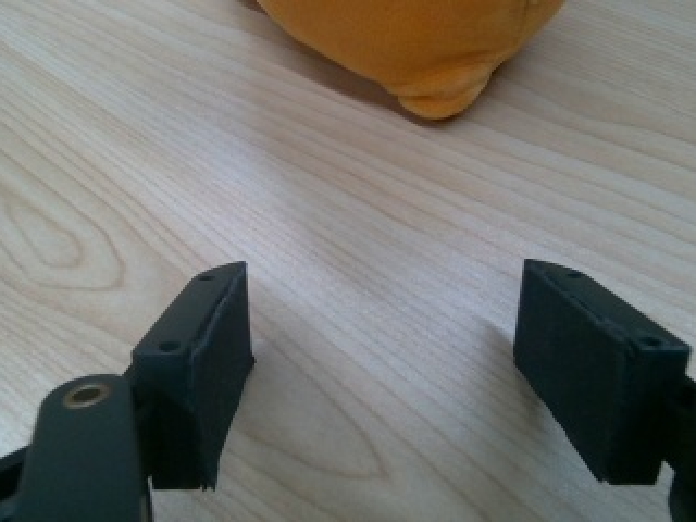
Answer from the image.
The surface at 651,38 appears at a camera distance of 17.0 centimetres.
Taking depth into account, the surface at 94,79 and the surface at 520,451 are 16.9 centimetres apart.
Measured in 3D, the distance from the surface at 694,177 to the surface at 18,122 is 20.6 centimetres.
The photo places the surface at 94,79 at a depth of 15.8 centimetres.
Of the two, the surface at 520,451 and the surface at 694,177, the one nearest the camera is the surface at 520,451.
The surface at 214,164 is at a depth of 13.9 centimetres.
